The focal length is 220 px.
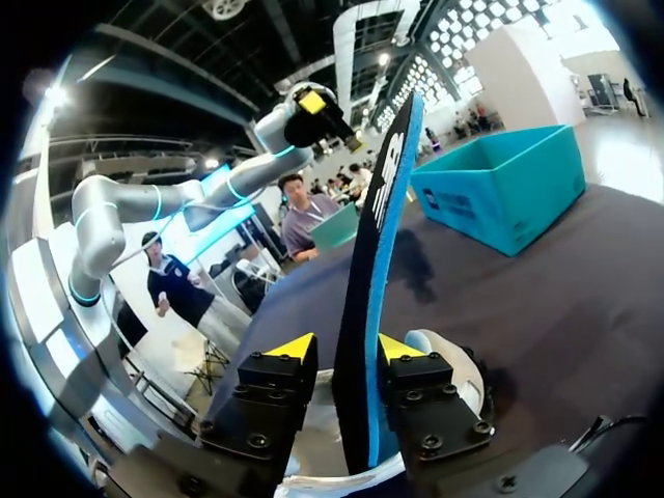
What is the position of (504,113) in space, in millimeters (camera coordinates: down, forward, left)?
(-3828, 3792, -4270)

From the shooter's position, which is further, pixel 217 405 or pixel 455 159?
pixel 455 159

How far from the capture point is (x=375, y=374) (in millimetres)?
88

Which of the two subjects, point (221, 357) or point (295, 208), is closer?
point (295, 208)

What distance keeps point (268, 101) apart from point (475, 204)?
7417 mm

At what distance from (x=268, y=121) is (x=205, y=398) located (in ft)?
8.830

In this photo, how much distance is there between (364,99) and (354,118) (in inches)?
35.00

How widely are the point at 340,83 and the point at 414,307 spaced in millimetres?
7651

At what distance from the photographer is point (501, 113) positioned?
154.05 inches

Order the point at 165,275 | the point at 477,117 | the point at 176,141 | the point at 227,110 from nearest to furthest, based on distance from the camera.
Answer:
the point at 165,275
the point at 176,141
the point at 227,110
the point at 477,117

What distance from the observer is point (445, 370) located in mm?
71

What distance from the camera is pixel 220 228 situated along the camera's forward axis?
6.564 ft

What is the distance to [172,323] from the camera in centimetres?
195.1

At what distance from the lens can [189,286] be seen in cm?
153.7

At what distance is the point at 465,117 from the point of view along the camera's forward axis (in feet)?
16.944

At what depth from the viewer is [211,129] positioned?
4.709 metres

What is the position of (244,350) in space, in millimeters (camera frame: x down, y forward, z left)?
(253, 499, 273)

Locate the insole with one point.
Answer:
(389,188)
